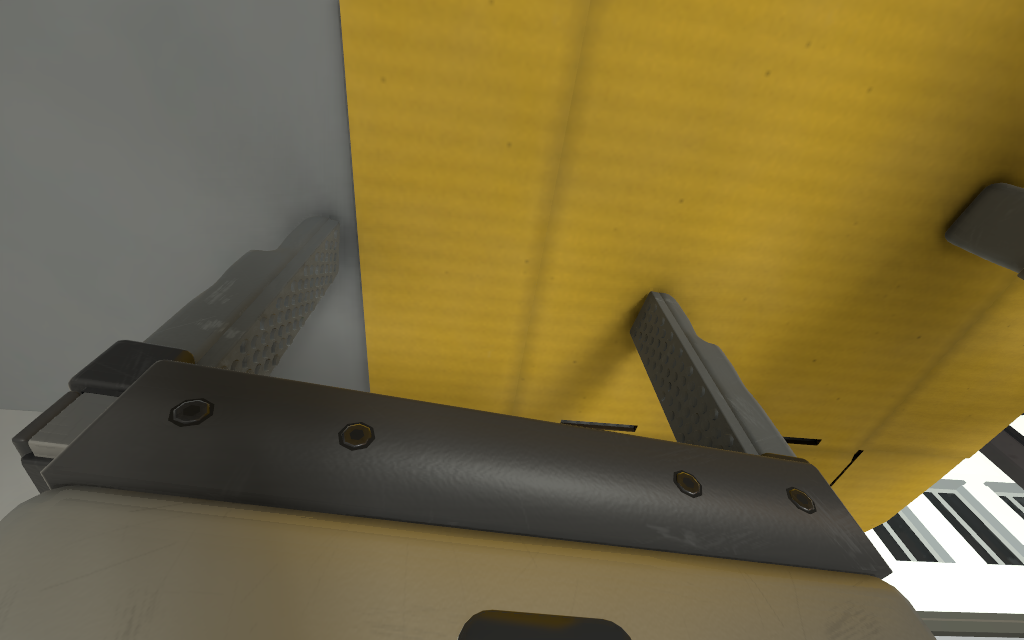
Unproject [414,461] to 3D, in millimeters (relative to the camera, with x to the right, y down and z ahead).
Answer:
(-13, 19, 56)

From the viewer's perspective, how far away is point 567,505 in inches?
2.24

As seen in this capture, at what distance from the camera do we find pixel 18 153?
12.7cm

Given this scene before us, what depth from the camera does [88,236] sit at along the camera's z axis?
14.2 cm

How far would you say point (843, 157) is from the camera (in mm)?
130

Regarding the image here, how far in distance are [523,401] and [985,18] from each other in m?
0.184

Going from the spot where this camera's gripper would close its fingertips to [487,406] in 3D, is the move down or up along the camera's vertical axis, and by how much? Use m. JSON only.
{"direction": "down", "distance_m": 0.053}

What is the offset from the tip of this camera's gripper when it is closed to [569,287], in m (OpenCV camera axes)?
(0.026, 0.002, 0.002)

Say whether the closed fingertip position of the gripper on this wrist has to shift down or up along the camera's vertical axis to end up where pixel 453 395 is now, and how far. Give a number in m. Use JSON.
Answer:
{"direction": "down", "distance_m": 0.047}

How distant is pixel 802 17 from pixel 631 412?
149mm

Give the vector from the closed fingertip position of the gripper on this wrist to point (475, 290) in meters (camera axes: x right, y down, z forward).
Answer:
(-0.008, 0.003, 0.002)

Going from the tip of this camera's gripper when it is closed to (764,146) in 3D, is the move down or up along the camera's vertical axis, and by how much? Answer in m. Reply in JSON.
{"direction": "up", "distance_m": 0.039}

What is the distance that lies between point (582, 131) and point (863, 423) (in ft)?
0.645

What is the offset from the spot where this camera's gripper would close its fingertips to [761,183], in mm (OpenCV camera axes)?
(85, -30, -18)

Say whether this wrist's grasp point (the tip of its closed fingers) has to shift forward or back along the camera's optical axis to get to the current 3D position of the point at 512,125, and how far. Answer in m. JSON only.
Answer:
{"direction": "back", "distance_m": 0.029}

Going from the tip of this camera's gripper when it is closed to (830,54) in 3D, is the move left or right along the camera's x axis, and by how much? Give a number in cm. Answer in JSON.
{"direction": "right", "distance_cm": 9.2}

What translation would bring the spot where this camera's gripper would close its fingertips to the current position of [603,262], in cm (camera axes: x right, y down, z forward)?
(3.8, -0.6, -0.3)

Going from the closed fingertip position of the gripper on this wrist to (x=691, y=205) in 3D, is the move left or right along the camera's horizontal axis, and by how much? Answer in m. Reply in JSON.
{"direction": "right", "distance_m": 0.064}

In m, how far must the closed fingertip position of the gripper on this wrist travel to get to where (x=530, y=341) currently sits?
0.031

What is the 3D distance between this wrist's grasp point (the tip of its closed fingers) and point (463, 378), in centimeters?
4.9
